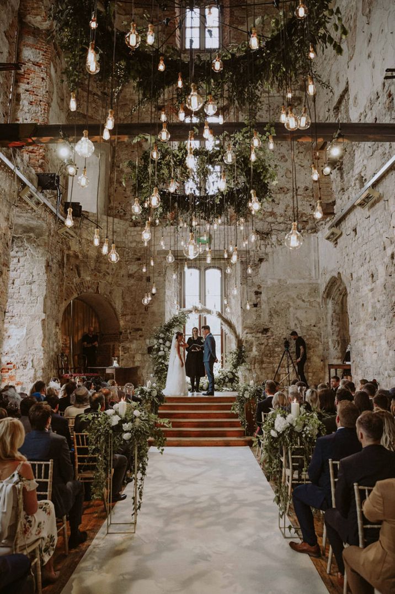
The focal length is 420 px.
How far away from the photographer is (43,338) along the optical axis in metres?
9.89

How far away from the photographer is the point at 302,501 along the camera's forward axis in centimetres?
342

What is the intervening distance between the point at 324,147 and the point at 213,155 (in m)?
6.44

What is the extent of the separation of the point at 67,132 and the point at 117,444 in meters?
5.19

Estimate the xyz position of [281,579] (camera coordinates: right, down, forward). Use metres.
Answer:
(0.61, 2.08, 3.07)

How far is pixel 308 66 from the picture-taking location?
20.2ft

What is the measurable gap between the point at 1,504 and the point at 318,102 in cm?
1399

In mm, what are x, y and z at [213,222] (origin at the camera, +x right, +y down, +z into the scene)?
(379, -1803, 10086)

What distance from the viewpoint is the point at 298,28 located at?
19.1 ft

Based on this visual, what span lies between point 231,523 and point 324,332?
9882 mm

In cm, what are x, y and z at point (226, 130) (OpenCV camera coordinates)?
(51, -291, 729)

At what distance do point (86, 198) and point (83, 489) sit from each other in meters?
11.1

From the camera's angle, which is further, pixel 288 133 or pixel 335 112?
pixel 335 112

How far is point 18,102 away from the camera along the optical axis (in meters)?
10.2

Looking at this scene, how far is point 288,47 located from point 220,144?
83.5 inches

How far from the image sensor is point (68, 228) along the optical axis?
1070cm

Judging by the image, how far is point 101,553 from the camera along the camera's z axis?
3.54 meters

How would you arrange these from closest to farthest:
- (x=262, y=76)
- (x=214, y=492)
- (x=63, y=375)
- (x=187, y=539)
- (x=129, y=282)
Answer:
(x=187, y=539) < (x=214, y=492) < (x=262, y=76) < (x=63, y=375) < (x=129, y=282)

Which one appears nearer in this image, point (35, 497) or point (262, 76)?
point (35, 497)

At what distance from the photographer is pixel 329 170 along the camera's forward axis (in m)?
6.61

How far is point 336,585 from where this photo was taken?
2979 mm

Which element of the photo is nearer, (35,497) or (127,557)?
(35,497)

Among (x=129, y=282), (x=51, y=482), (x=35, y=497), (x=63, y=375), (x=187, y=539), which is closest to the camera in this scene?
(x=35, y=497)
